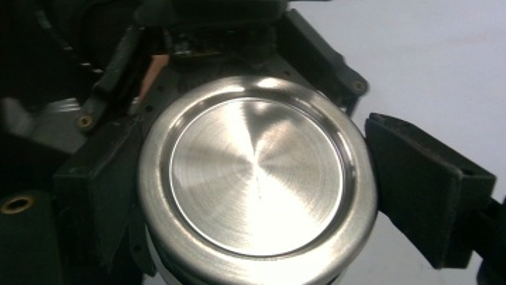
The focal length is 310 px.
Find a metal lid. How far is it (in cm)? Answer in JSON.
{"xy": [258, 192], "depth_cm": 7.9}
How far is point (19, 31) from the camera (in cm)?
27.5
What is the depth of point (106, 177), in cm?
6.8
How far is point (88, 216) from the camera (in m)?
0.064
